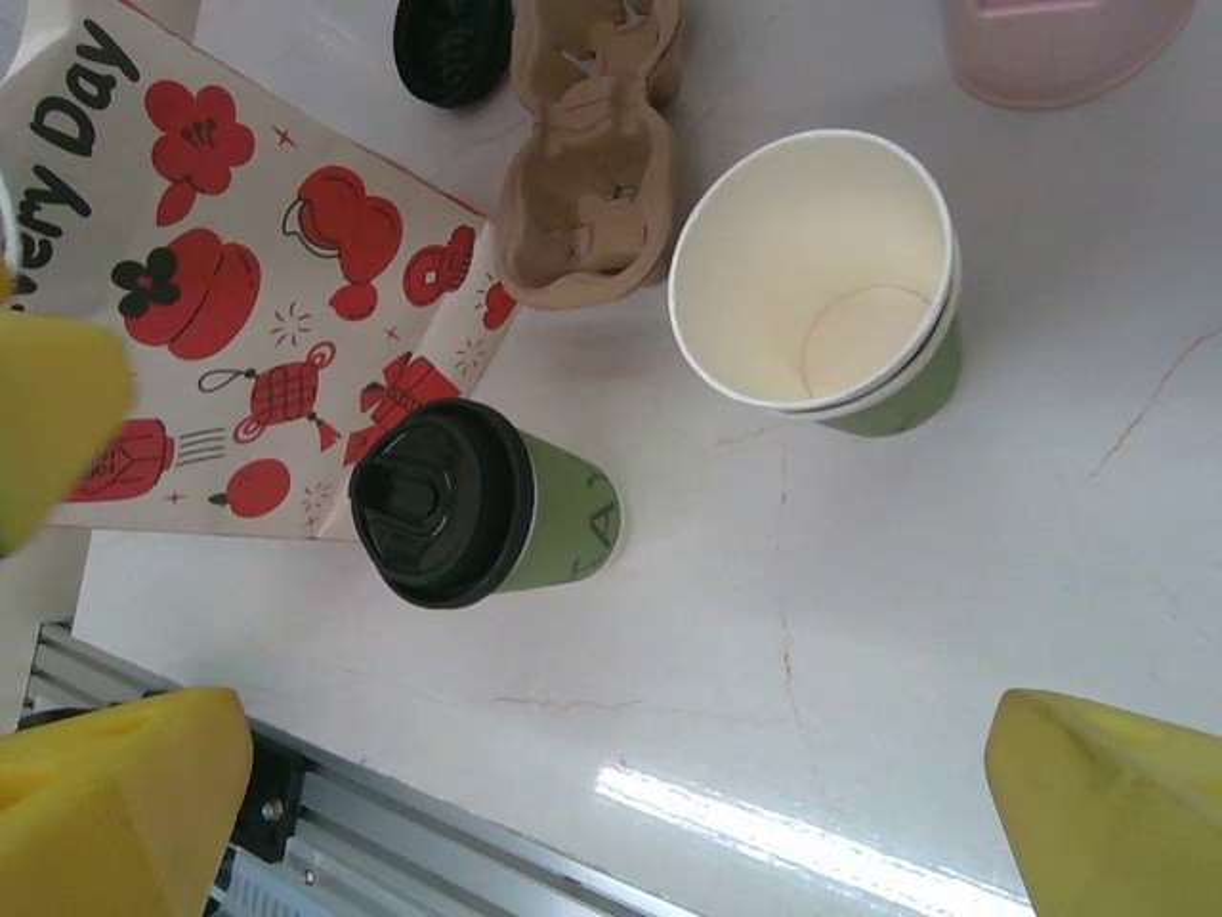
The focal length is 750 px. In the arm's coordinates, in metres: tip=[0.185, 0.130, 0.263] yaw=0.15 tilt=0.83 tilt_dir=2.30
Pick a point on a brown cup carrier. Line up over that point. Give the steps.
Brown cup carrier: at (587, 199)
Going straight down, the gripper lands at: (934, 646)
Offset right in the picture ≈ -0.165 m
Offset up in the picture ≈ 0.244 m
Picture right, in the arm's axes = (cos(yaw), sin(yaw)) = (cos(0.15), sin(0.15)) = (0.989, 0.149)
Picture up, in the arm's axes = (-sin(yaw), cos(yaw)) = (-0.149, 0.989)
Move = offset right * picture right + offset up * picture up = -0.165 * (0.989, 0.149) + 0.244 * (-0.149, 0.989) = (-0.200, 0.217) m
Goal = tip + move = (0.185, 0.130) + (-0.200, 0.217) = (-0.015, 0.347) m
Distance to move = sqrt((-0.200)^2 + 0.217^2) = 0.295 m
Lined up to begin with (within 0.02 m)? 0.295 >= 0.02, so no
